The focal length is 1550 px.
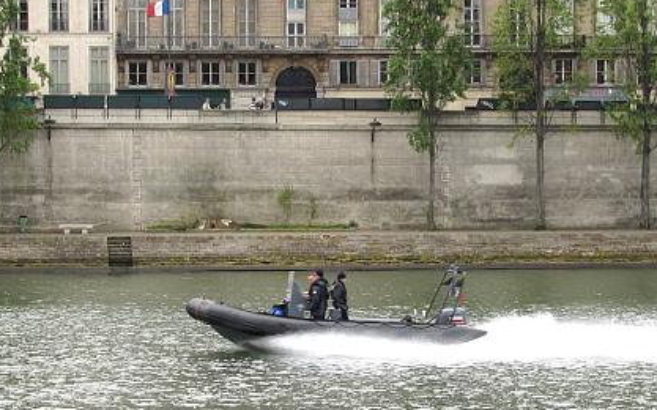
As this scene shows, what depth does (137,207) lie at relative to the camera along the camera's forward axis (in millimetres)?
75511

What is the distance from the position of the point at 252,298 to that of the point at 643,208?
27629 millimetres

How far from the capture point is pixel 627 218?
7721 cm

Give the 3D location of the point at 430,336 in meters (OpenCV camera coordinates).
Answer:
(2.79, 3.58, 42.10)

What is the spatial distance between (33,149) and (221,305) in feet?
114

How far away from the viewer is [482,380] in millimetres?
38607

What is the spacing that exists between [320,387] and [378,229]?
38504 millimetres

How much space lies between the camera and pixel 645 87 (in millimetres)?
75036

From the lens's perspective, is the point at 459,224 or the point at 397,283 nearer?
the point at 397,283

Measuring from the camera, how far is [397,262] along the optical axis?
222 feet

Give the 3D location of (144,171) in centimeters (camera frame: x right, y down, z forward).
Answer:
(-901, -166, 7558)

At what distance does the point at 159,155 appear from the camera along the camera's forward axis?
75.8 metres

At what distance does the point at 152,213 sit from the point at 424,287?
20.5 meters

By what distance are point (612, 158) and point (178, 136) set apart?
21587 mm

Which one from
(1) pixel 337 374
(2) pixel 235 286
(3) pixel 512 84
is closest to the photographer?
(1) pixel 337 374

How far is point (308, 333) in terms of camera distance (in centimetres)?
4215

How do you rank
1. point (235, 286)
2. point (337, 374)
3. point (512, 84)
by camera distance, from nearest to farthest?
point (337, 374) → point (235, 286) → point (512, 84)

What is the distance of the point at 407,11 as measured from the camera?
74291 mm

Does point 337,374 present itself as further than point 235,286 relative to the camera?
No

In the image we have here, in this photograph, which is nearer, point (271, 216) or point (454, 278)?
point (454, 278)

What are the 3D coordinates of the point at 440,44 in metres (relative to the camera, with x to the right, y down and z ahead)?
(5.41, -7.74, 74.92)

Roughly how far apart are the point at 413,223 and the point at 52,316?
28.9 m

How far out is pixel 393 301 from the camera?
177 ft
